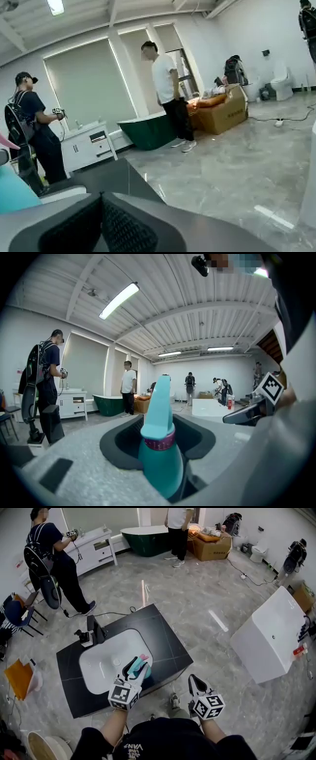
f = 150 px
Give me the direct distance from pixel (107, 4) to the bottle at (4, 186). Report lengths in m. Round it.
The straight-line distance between pixel (107, 4) and the bottle at (4, 186) is 3.4 metres.
Give me the direct distance from pixel (145, 14) to pixel (1, 202). Report lengths in m. Round it.
The straight-line distance between pixel (145, 14) and pixel (1, 202) is 3.9 metres.
Give me the direct distance from pixel (0, 72) to pixel (165, 46). Report lengths in m. Round it.
The straight-line distance between pixel (0, 72) and pixel (165, 46) is 4.1 metres.
Give me the direct distance from pixel (209, 71) to pixel (133, 128). Report lengths in m. Round it.
The straight-line distance between pixel (209, 71) and pixel (133, 128) is 2.8 metres.
